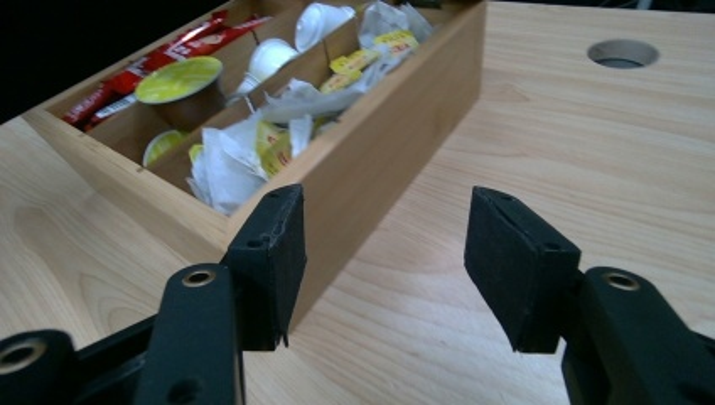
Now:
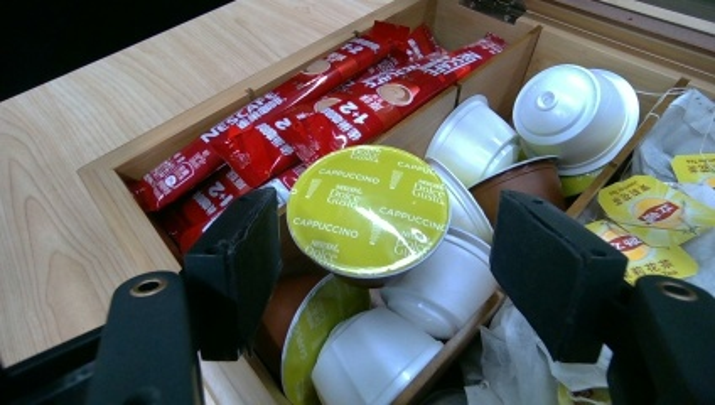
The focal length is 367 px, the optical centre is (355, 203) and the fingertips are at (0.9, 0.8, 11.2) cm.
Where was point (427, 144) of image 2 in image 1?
[246, 69]
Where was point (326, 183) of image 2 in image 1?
[157, 75]
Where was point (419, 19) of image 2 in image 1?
[247, 12]
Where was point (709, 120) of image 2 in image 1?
[391, 15]
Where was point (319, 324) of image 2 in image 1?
[166, 149]
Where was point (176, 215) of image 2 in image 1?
[86, 123]
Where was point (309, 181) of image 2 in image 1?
[148, 77]
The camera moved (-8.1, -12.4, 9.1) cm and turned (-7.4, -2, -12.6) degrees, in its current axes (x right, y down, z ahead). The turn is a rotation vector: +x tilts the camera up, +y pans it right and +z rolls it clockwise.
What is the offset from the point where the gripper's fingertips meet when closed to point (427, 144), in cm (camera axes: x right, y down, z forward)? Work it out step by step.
In image 1: (246, 69)
Lens distortion: small
Without the rotation = (246, 69) rotated by (7.4, 2, 12.6) degrees = (292, -7)
Shift in y = -7 - 144 = -151 px
Pixels from centre = -7 - 203 = -210 px
Depth = (focal length * move down - pixels from centre * move ahead) / shift = (367 * (-12.4) - (-210) * 9.1) / (-151) = (-4550.8 - (-1911)) / (-151) = -2639.8 / (-151) = 17.5 cm
Right of the camera = (x - centre x) * depth / focal length = (427 - 355) * 17.5 / 367 = 3.4 cm
Down from the camera = (y - centre y) * depth / focal length = (144 - 203) * 17.5 / 367 = -2.8 cm
Offset = (right, down, depth) - fingertips = (3.4, -2.8, 17.5) - (0.9, 0.8, 11.2) = (2.5, -3.6, 6.3) cm
Would closing now pinch that exact spot? no
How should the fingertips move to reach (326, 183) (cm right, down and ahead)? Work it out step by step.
In image 1: (157, 75)
Lens distortion: small
Without the rotation = (157, 75) rotated by (7.4, 2, 12.6) degrees = (201, -20)
Shift in y = -20 - 183 = -203 px
Pixels from centre = -20 - 203 = -223 px
Depth = (focal length * move down - pixels from centre * move ahead) / shift = (367 * (-12.4) - (-223) * 9.1) / (-203) = (-4550.8 - (-2029.3)) / (-203) = -2521.5 / (-203) = 12.4 cm
Right of the camera = (x - centre x) * depth / focal length = (326 - 355) * 12.4 / 367 = -1.0 cm
Down from the camera = (y - centre y) * depth / focal length = (183 - 203) * 12.4 / 367 = -0.7 cm
Offset = (right, down, depth) - fingertips = (-1.0, -0.7, 12.4) - (0.9, 0.8, 11.2) = (-1.9, -1.5, 1.2) cm
Would closing now pinch that exact spot? no
